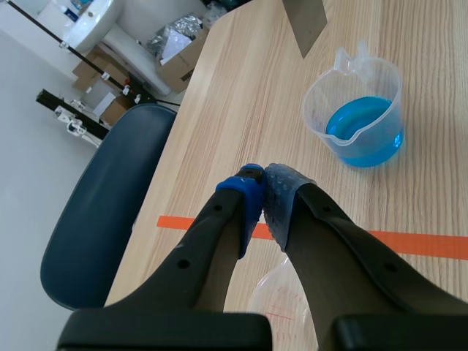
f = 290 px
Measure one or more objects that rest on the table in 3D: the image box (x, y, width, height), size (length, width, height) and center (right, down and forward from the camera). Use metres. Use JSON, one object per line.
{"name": "clear plastic cup", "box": [302, 41, 102, 126], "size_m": [0.097, 0.093, 0.087], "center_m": [0.136, -0.060, 0.303]}

